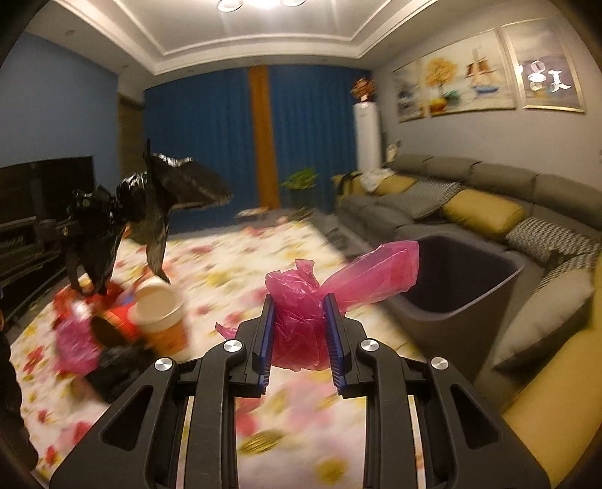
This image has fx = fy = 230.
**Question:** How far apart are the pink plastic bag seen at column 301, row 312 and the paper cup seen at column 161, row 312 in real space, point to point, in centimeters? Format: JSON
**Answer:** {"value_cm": 20}

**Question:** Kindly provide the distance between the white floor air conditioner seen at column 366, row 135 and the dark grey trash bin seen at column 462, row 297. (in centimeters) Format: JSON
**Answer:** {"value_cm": 318}

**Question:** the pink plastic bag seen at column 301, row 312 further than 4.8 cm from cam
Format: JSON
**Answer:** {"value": true}

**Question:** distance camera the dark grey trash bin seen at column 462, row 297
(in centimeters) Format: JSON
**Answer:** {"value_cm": 36}

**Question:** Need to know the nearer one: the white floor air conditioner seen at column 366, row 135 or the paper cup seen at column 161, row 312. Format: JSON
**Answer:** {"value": "paper cup"}

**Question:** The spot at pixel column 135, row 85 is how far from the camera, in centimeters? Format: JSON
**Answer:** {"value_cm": 211}

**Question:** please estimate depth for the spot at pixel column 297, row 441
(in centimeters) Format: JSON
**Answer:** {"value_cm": 15}

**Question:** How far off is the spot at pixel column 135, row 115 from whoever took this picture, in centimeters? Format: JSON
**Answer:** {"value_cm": 233}

